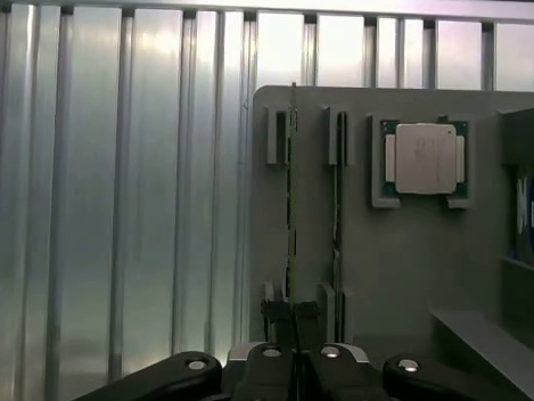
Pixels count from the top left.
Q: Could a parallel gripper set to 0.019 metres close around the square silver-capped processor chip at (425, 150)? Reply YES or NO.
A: NO
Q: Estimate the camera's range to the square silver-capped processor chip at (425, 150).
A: 27.3 centimetres
